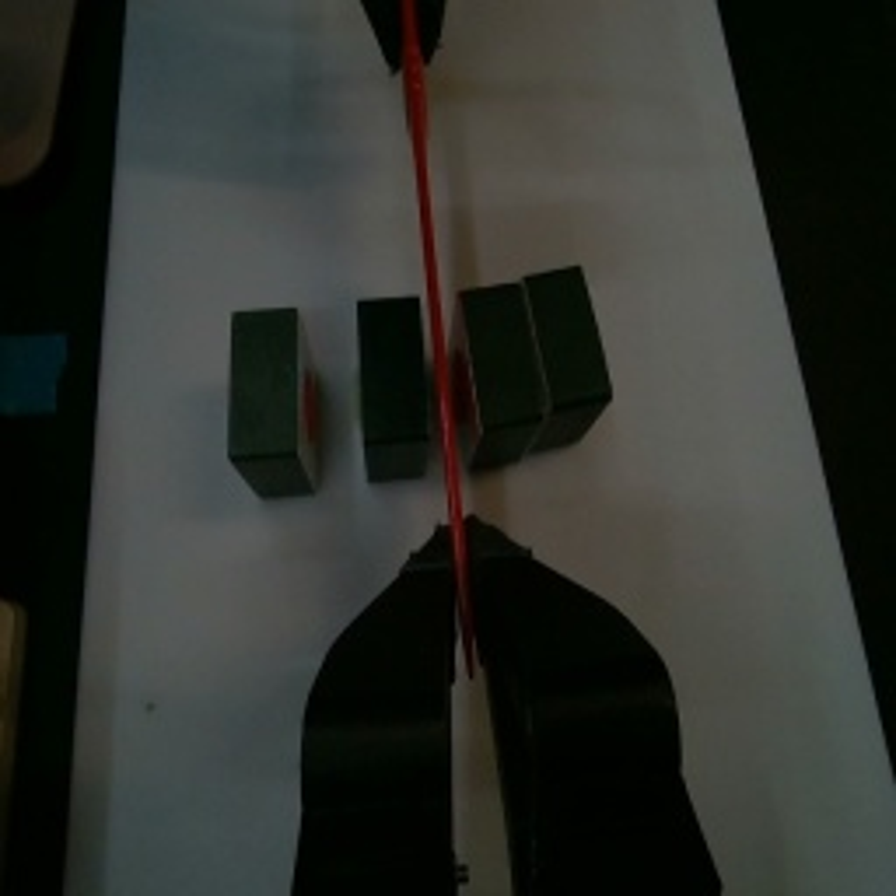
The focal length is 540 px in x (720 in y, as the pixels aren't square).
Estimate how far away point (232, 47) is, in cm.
21.7
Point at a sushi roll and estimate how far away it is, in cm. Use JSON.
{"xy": [393, 386], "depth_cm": 14.3}
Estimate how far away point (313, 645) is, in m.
0.160
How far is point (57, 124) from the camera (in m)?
0.205
